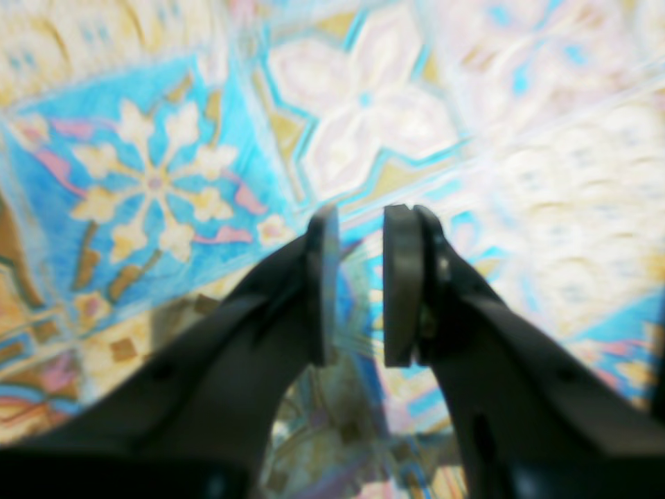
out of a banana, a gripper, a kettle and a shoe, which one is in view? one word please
gripper

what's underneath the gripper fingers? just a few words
a surface with patterned squares

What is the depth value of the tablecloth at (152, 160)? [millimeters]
159mm

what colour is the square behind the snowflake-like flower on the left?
It's bright blue.

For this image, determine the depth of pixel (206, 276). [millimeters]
155mm

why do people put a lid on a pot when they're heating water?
A lid traps heat so the water boils faster.

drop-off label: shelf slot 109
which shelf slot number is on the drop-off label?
The label says shelf slot 109.

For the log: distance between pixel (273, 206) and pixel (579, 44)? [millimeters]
166mm

